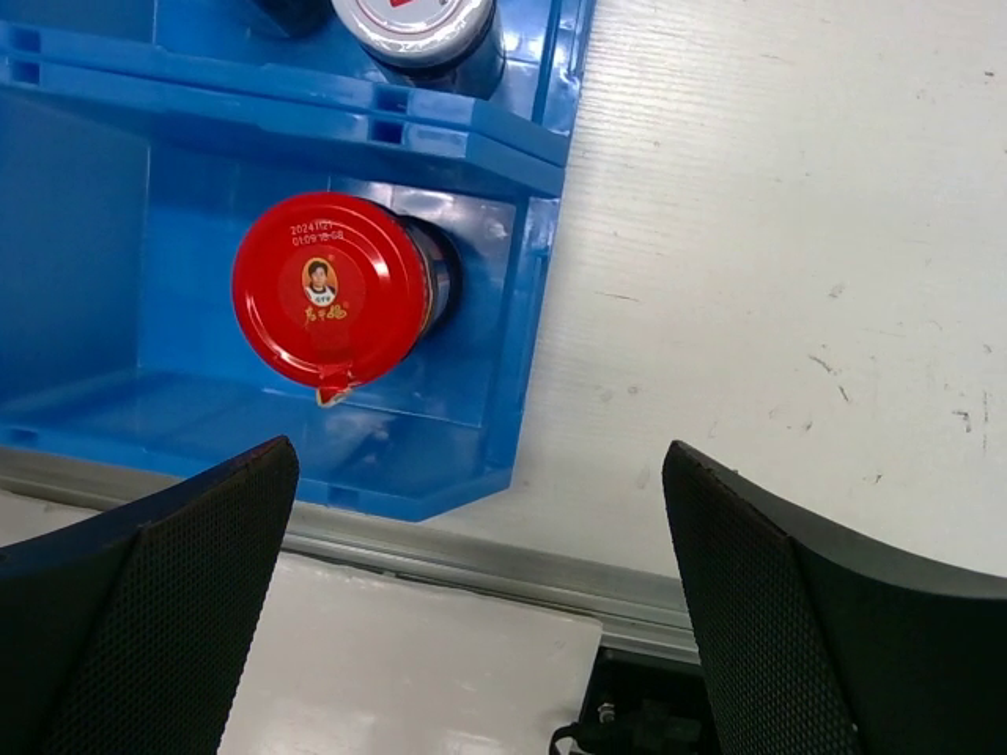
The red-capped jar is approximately 6.5 cm in width.
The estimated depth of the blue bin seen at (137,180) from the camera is 32.6 cm.
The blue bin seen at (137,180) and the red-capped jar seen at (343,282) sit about 20.3 cm from each other.
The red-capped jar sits 20.3 cm from the camera.
